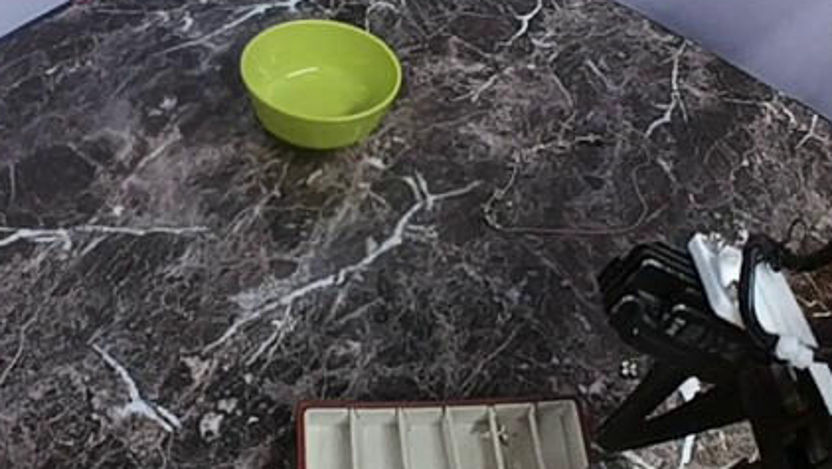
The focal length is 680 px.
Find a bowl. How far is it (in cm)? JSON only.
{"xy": [321, 78], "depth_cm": 52.1}
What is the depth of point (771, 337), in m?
0.188
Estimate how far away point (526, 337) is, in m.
0.400
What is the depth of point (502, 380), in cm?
37.6
